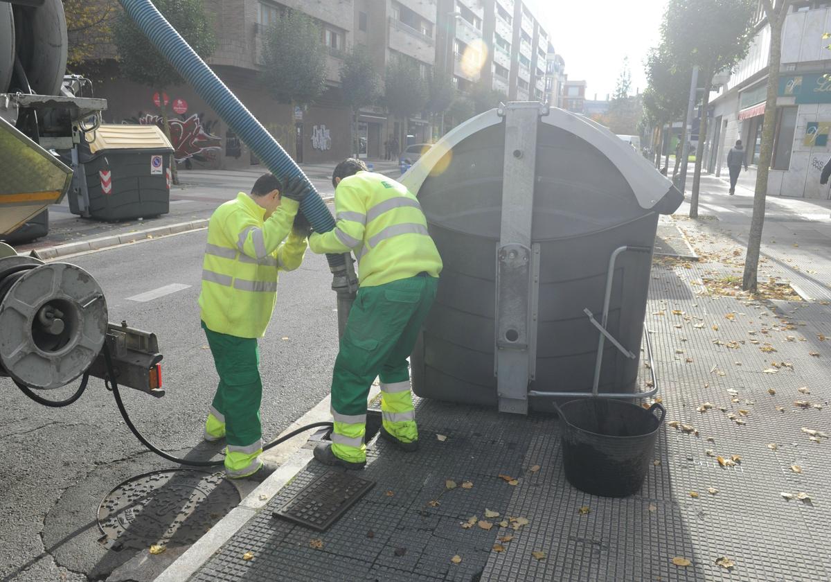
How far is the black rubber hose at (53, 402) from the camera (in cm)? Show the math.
Edge pixels: (14, 384), (89, 378)
Real size ≈ 33.4 cm
Size in the image = √((89 - 14)² + (384 - 378)²) = 75 px
Focal length ≈ 670 px
Depth = focal length × real size / size in the image = 670 × 33.4 / 75 = 298.4 cm
